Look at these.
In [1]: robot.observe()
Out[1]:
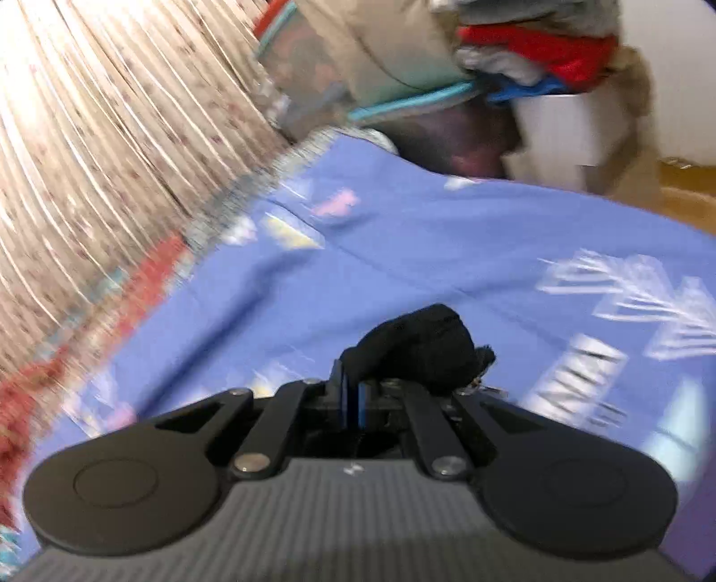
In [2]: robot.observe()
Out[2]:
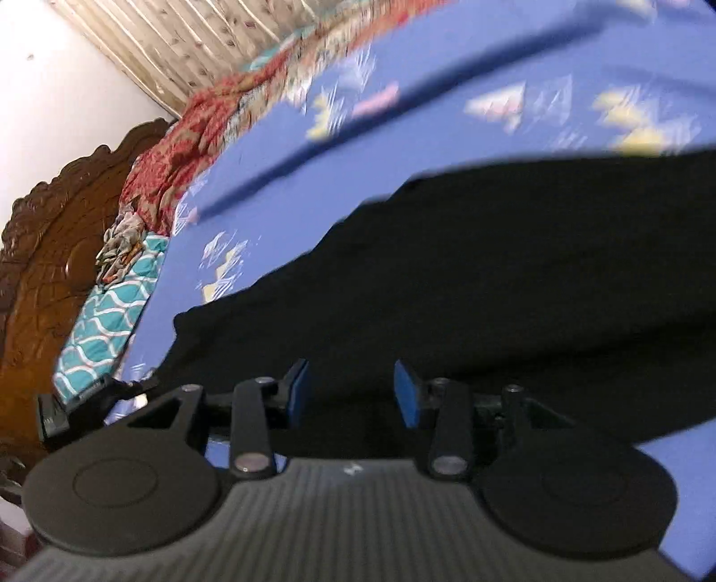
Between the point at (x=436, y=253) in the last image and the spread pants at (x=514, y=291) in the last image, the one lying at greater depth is the point at (x=436, y=253) in the last image.
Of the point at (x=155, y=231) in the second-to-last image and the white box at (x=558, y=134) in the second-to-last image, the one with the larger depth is the point at (x=155, y=231) in the second-to-last image.
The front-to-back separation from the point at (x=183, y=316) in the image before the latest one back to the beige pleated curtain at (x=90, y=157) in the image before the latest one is 13 inches.
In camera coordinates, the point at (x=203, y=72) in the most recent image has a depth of 45 inches.
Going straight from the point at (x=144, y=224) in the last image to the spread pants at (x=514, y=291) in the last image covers 40 inches.
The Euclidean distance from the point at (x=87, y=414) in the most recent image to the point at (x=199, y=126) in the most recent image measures 35 inches.
